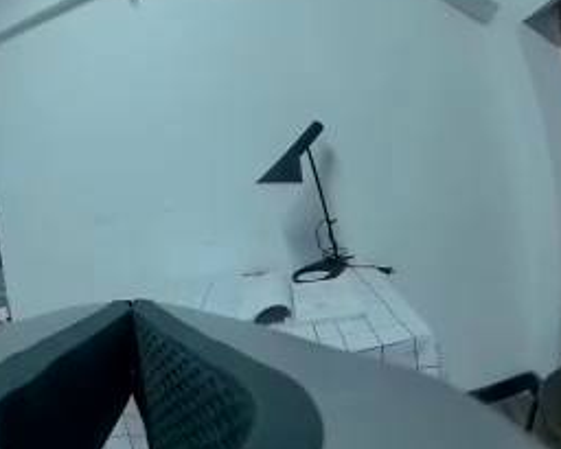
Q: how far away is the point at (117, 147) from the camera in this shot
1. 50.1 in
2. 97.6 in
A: 1
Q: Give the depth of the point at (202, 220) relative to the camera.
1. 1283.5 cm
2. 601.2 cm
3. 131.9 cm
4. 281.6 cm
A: 3
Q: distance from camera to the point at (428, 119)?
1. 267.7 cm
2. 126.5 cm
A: 2
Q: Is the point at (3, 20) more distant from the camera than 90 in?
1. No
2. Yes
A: 1
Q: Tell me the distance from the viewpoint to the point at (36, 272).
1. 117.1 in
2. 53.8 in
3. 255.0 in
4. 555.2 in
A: 2
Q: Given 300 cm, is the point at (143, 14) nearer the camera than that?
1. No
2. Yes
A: 2
